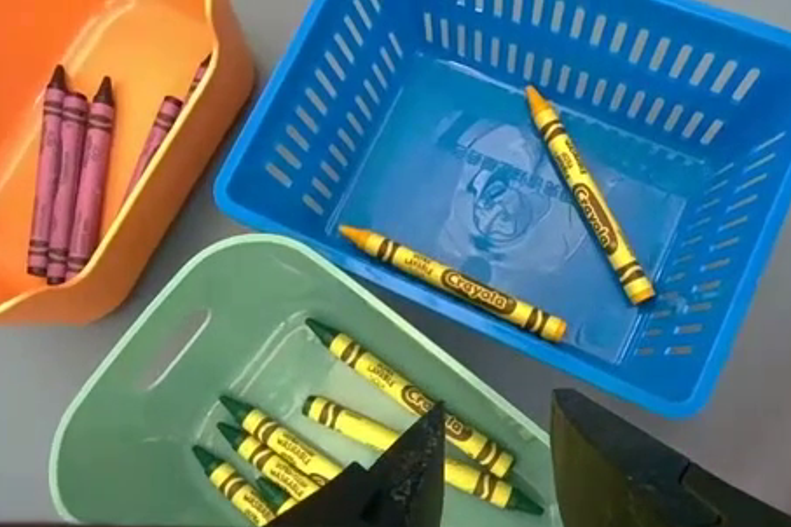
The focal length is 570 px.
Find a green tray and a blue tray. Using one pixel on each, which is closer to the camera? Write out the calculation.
Green tray: pixel (219, 339), depth ≈ 19.2 cm
Blue tray: pixel (388, 145), depth ≈ 22.3 cm
Depths: 19.2 < 22.3
Closer to the camera: green tray
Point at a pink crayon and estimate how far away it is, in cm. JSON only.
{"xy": [55, 91], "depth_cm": 23.3}
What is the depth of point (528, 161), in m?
0.22
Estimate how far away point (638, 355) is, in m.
0.19
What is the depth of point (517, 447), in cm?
19.4
